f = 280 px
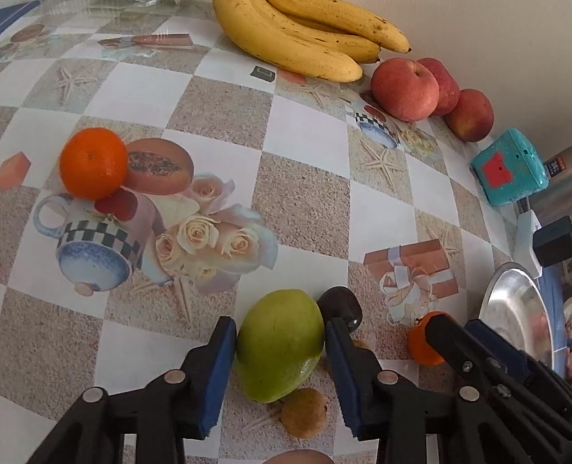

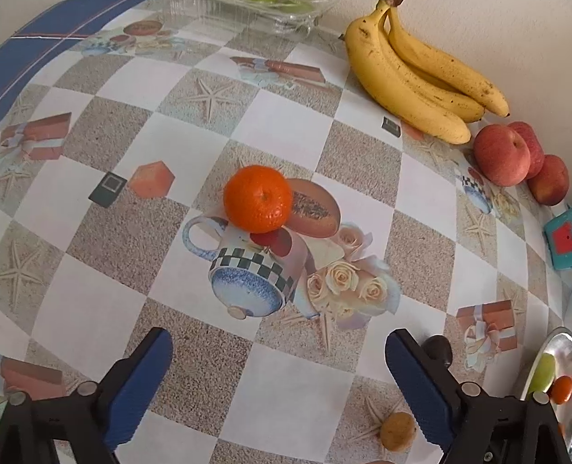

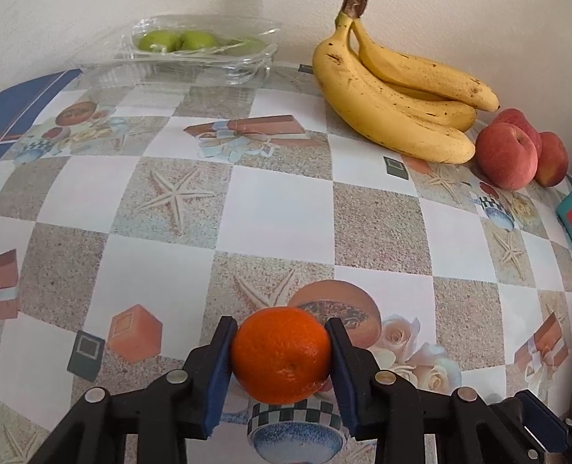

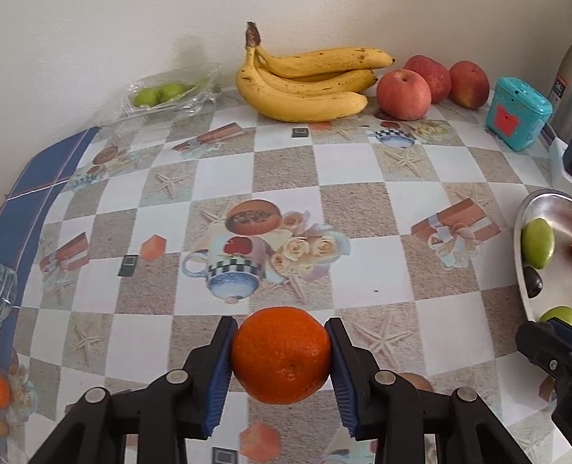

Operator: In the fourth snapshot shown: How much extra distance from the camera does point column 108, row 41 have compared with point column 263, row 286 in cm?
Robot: 10.4 centimeters behind.
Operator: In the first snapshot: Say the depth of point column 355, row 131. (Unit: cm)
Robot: I'd estimate 22.3 centimeters.
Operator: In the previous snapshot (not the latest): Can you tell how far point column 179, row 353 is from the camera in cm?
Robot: Around 11.7 centimeters.
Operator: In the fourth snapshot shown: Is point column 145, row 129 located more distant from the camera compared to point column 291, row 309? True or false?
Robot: true
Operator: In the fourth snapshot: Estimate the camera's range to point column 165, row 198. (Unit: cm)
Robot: 28.4 centimeters or so.
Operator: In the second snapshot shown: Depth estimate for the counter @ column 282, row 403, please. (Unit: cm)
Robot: I'd estimate 13.6 centimeters.
